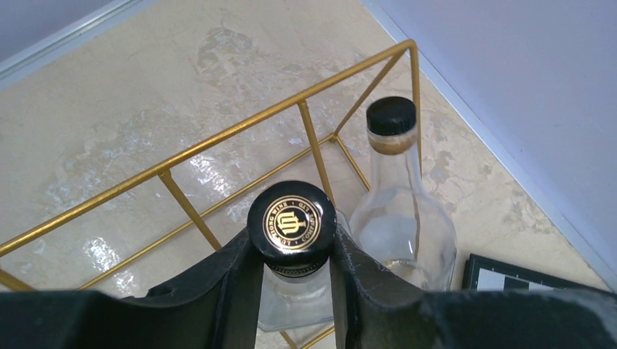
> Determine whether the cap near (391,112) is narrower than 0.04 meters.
Yes.
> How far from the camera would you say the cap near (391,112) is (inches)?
7
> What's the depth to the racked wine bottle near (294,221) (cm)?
11
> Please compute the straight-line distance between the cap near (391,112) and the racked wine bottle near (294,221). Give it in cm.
10
